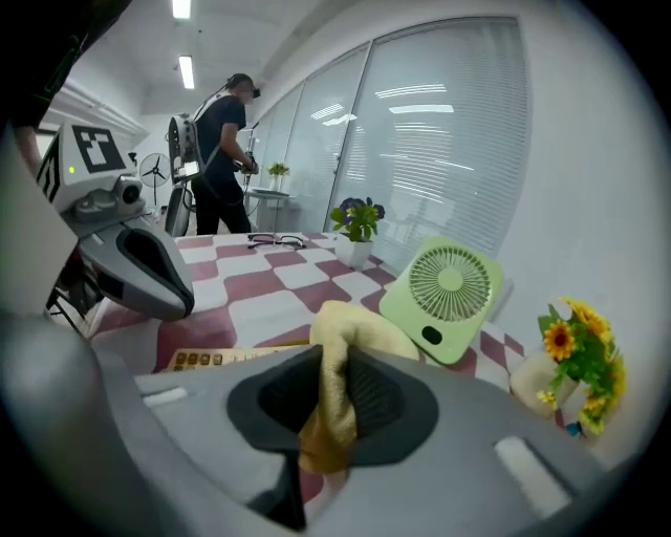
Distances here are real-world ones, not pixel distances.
**Checking: how far is the point at x=223, y=351 from the point at x=391, y=255?**
34.0 in.

**Which one is deeper in the image, the point at x=223, y=351 or the point at x=262, y=199?**
The point at x=262, y=199.

**Distance of the point at x=231, y=341 from the lens?**
5.3 in.

**What depth does the camera see the point at x=448, y=285 at?**
7.5 in.

**does the point at x=196, y=318 sit further than 4 in away from the lens**
Yes.

